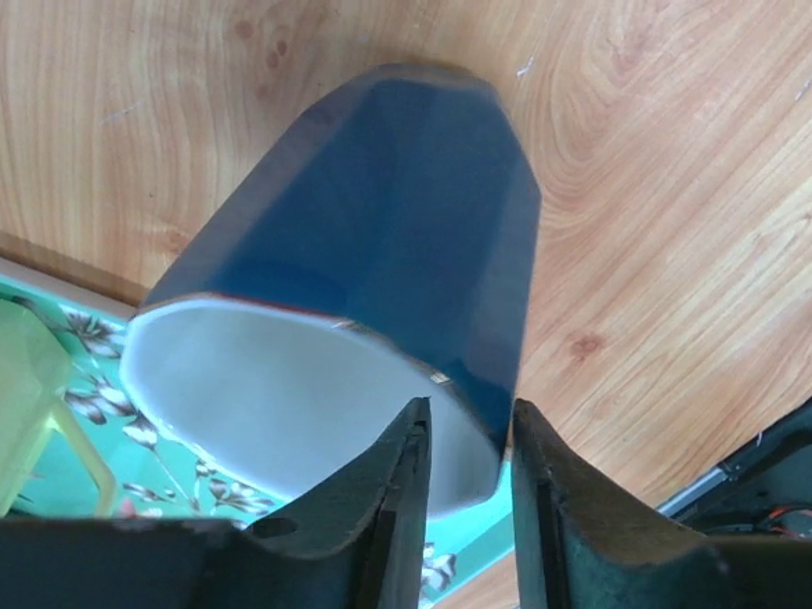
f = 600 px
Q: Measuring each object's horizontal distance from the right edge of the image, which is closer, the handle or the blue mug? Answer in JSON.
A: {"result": "the blue mug"}
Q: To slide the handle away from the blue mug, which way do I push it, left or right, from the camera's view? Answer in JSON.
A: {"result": "left"}
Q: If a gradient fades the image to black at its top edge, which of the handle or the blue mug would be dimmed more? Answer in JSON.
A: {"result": "the blue mug"}
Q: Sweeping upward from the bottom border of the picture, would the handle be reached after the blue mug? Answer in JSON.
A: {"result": "no"}
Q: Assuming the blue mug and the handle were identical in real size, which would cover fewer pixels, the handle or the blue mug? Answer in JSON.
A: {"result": "the handle"}
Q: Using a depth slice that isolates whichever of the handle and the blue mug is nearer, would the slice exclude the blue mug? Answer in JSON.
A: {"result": "no"}
